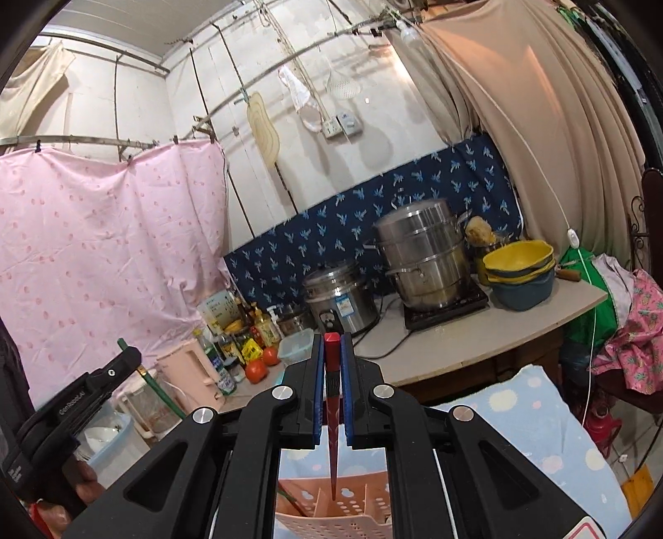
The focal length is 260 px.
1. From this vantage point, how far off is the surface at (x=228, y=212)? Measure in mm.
around 1340 mm
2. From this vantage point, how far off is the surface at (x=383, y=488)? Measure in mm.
around 241 mm
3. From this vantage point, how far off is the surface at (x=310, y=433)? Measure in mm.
around 63 mm
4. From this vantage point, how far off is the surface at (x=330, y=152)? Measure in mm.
around 1146 mm
